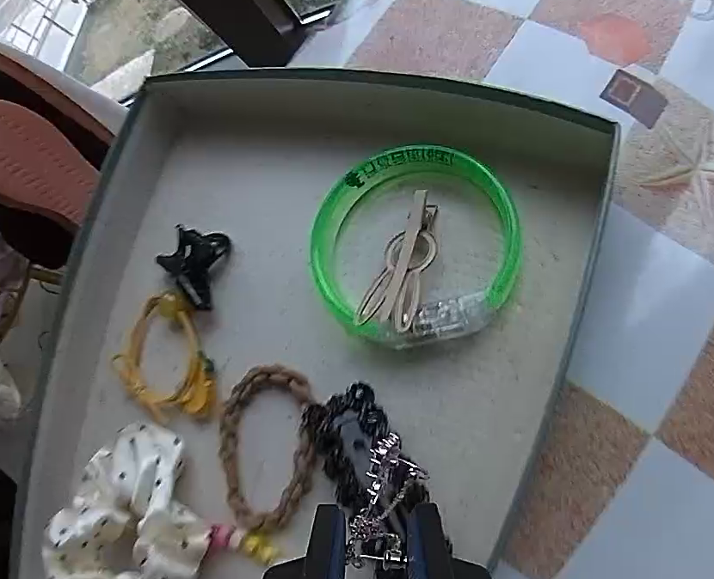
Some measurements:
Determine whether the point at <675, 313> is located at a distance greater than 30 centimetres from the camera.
No.
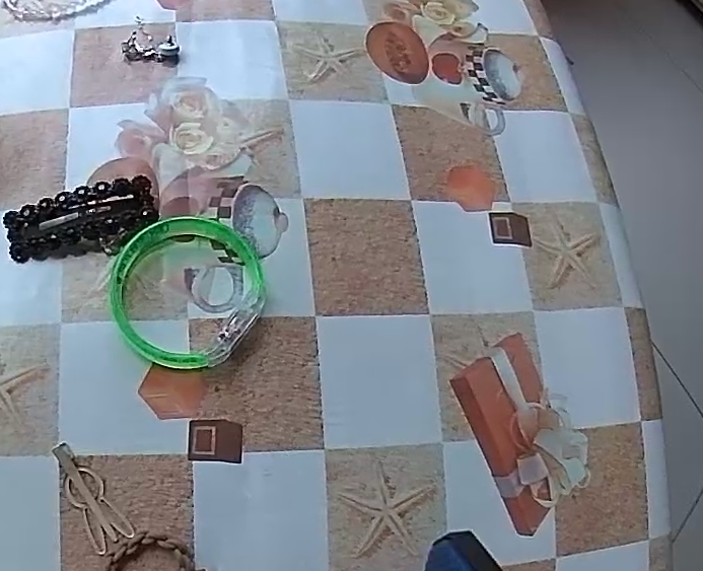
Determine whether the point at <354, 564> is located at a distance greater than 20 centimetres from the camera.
Yes.
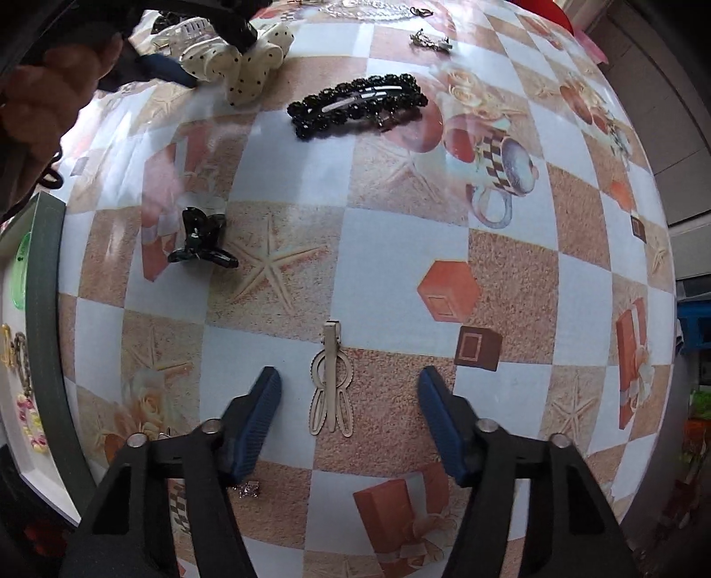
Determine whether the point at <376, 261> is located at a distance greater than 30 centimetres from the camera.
No.
